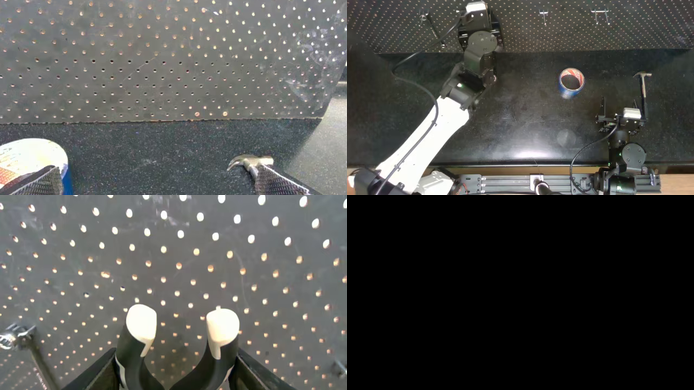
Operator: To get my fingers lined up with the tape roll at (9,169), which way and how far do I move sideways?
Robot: Maybe 17.2 cm to the left.
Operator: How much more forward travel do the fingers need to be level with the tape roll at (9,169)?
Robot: 10.9 cm along the approach axis.
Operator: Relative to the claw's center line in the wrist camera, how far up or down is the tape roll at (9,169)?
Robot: 11.7 cm down relative to the gripper axis.
